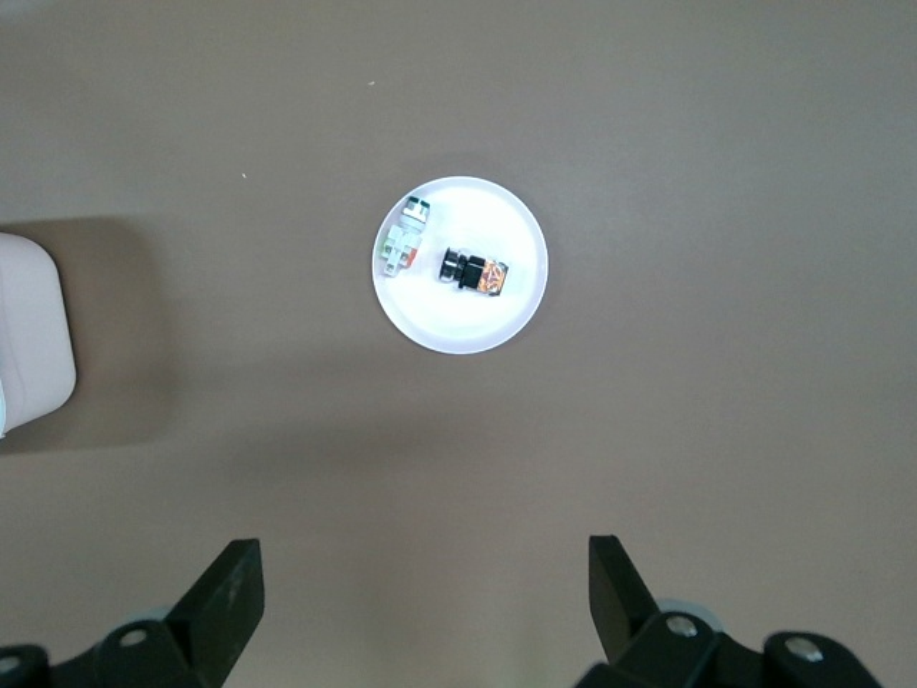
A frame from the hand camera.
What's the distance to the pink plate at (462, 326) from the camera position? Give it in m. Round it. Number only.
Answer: 0.60
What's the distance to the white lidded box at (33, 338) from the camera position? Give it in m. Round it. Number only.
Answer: 0.55
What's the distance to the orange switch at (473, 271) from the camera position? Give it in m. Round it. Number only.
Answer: 0.57
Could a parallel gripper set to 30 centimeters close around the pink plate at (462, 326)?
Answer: yes
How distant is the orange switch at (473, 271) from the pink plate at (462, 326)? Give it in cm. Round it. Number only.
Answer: 7
